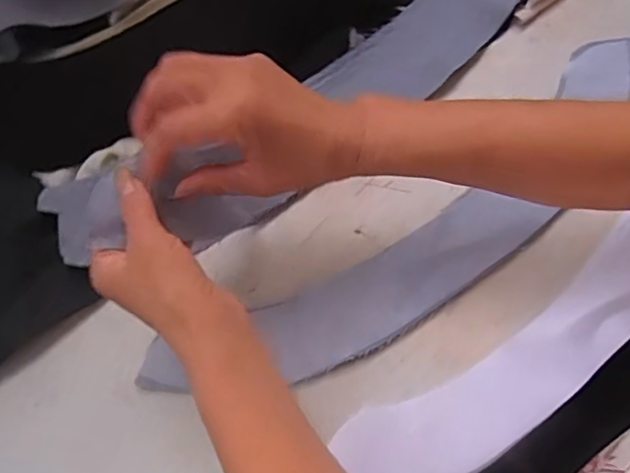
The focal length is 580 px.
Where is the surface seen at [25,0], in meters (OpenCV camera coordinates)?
(-0.208, -0.170, 0.470)

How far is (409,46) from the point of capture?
500mm

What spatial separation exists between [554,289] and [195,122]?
0.278 metres

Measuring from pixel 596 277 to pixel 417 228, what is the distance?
0.141m

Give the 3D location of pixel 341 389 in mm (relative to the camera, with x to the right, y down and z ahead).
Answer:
(21, 111, 407)

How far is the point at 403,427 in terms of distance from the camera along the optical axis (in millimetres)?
385

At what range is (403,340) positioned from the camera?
1.372 ft

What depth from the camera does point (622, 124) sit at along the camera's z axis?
1.062ft

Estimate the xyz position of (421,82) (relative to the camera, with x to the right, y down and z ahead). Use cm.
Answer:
(9.2, -12.6, 49.0)

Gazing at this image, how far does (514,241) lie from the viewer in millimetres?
427

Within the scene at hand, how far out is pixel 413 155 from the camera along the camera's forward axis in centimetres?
35.0

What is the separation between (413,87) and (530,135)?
0.174 metres

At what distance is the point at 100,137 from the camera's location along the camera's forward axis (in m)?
0.528

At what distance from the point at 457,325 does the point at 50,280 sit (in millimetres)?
308

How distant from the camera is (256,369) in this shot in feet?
1.021

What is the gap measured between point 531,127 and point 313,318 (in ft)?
0.654

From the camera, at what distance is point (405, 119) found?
1.142 ft

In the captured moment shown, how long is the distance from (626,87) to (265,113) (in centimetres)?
32.8
